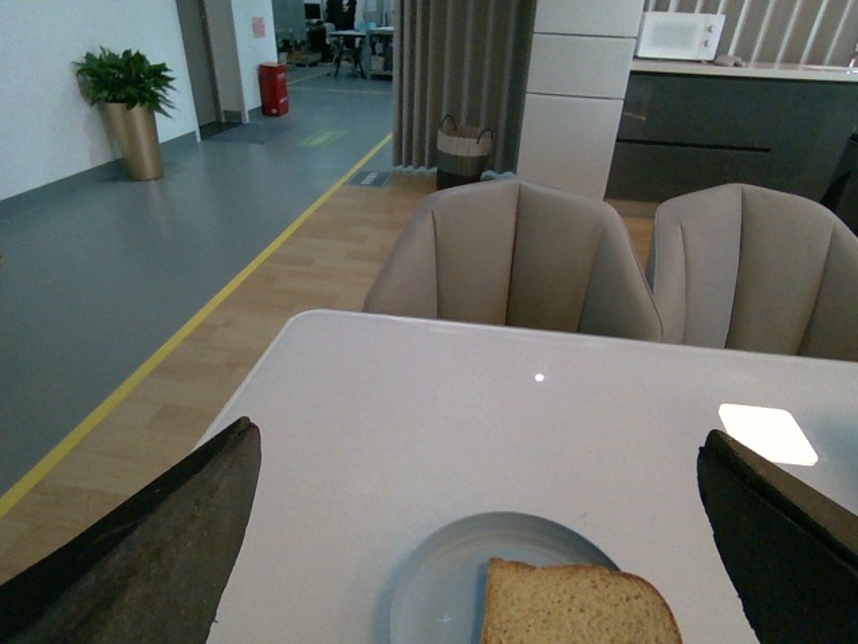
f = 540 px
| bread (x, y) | (579, 608) |
